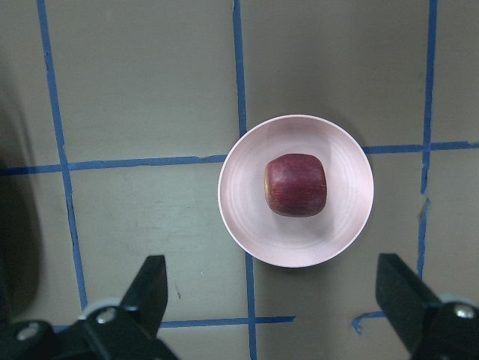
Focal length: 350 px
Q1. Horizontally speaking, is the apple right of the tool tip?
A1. Yes

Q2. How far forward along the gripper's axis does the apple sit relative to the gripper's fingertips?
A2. Approx. 23.0 centimetres

